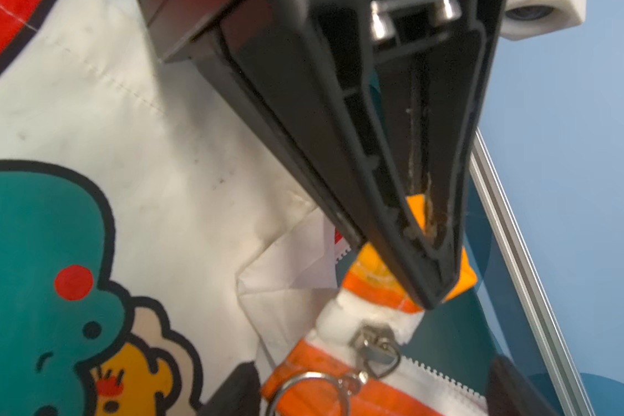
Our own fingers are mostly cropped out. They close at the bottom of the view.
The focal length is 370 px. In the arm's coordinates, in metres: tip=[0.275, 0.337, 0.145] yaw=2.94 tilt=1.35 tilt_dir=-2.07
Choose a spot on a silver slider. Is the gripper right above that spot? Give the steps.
Silver slider: pixel (372, 341)
Where the gripper would land: (282, 398)
Offset right in the image ≈ 0.007 m
Offset up in the image ≈ 0.012 m
Image right, in the arm's axes = (cos(yaw), sin(yaw)) = (cos(2.94), sin(2.94)) = (-0.980, 0.200)
Image up, in the arm's axes = (-sin(yaw), cos(yaw)) = (-0.200, -0.980)
Move = offset right × image right + offset up × image up = 0.007 × (-0.980, 0.200) + 0.012 × (-0.200, -0.980) = (-0.009, -0.010) m
New position = tip + move = (0.275, 0.337) + (-0.009, -0.010) = (0.266, 0.327) m
Length of the move = √((-0.009)² + (-0.010)²) = 0.013 m
Lined up (within 0.02 m)? 0.013 < 0.02, so yes
